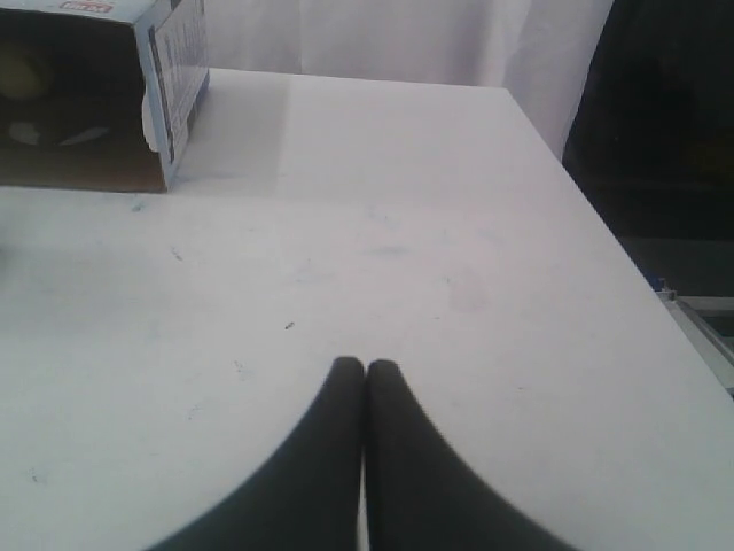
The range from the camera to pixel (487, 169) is 53.7 cm.
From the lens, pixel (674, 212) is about 215.0 cm away.
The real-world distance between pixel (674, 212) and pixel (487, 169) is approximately 192.6 cm.
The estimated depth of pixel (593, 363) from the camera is 34.0 cm.
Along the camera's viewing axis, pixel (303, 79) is 69.2 cm out.
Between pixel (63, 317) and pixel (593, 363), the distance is 31.5 cm.
